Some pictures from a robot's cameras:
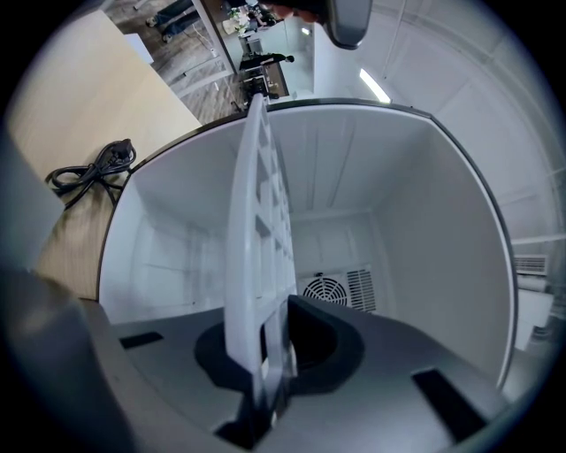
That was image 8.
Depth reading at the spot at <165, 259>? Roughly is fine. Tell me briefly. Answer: Estimated at 17 centimetres.
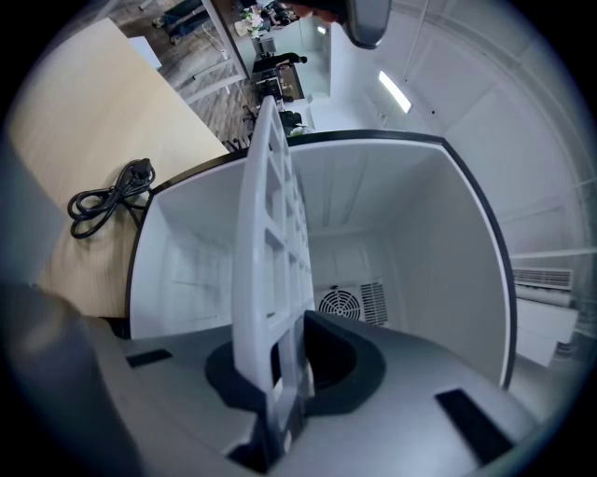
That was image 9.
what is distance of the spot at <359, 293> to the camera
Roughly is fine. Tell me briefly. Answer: Depth: 26 centimetres.
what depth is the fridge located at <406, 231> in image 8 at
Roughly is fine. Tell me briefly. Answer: About 16 centimetres.
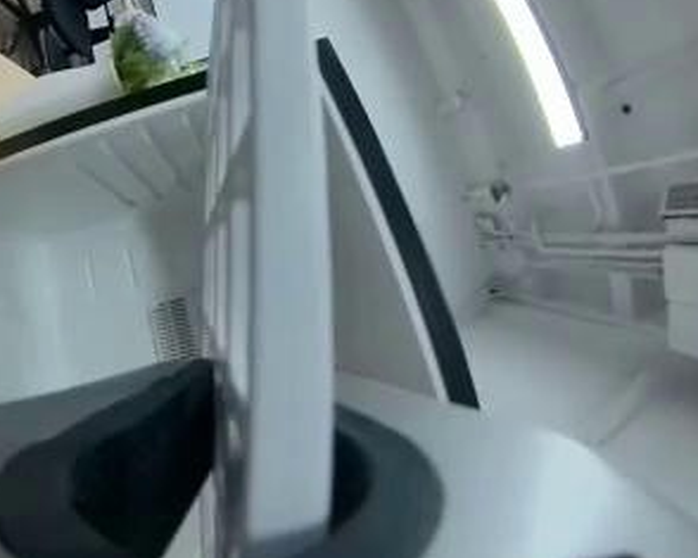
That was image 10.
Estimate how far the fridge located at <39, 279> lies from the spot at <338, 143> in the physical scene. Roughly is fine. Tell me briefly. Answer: Roughly 41 centimetres.
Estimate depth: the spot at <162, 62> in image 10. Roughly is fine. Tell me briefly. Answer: 39 centimetres, roughly.
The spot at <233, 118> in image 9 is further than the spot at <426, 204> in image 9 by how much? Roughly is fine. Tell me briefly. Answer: Close to 162 centimetres.
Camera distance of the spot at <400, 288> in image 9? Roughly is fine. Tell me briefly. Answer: Maybe 24 centimetres.
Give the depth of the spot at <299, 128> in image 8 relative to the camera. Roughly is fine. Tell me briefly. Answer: Around 11 centimetres.
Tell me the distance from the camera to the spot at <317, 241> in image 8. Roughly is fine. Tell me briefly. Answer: About 26 centimetres from the camera.
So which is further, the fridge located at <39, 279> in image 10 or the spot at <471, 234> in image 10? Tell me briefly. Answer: The spot at <471, 234> in image 10 is further away.
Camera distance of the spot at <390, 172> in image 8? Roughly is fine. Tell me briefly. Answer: 16 centimetres or so.
